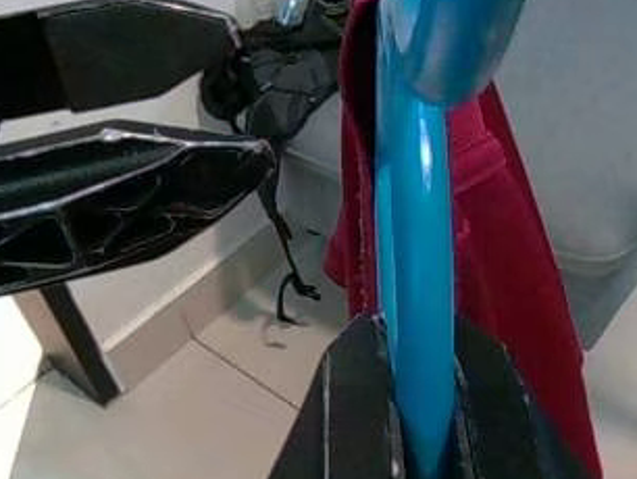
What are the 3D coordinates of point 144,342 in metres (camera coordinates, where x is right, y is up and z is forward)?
(-0.250, -0.146, 1.212)

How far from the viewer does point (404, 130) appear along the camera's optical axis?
7.8cm

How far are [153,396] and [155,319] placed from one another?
4.31 inches

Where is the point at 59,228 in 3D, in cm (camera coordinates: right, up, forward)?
(-4.5, 0.2, 14.5)

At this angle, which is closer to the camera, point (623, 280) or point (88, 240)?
point (88, 240)

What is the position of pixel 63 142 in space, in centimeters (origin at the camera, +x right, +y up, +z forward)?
(-4.3, 1.7, 14.1)

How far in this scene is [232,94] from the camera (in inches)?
42.84

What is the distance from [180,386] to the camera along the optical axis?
120.7 cm

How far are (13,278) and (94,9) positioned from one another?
3.57 inches

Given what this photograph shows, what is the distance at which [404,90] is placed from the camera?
78 millimetres

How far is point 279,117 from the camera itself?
39.20 inches

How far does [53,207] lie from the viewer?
5.61 inches

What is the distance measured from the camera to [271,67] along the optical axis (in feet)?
3.379

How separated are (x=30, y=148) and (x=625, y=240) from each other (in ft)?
2.519

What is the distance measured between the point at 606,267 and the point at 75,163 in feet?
2.499

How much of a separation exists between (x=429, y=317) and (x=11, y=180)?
92 millimetres

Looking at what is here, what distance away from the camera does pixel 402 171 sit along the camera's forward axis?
7.8 centimetres

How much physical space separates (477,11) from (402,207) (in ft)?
0.070

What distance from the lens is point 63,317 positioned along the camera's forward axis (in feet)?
3.619
